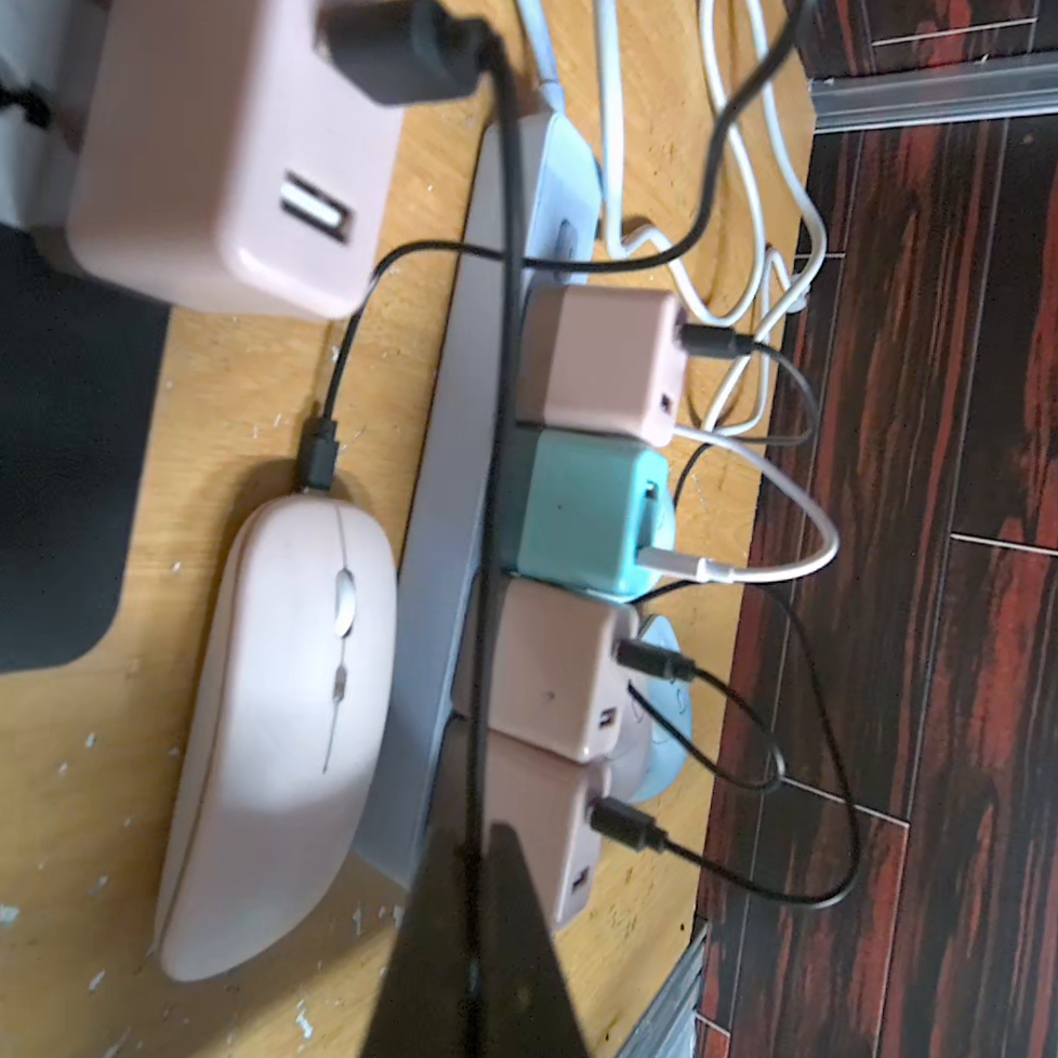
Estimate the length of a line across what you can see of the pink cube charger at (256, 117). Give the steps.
True size ≈ 4.0 cm
Endpoints: (94, 84), (397, 146)
Apparent size = √((397 - 94)² + (146 - 84)²) = 309 px
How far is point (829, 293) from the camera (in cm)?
66.2
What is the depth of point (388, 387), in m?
0.220
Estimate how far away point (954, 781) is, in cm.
58.0
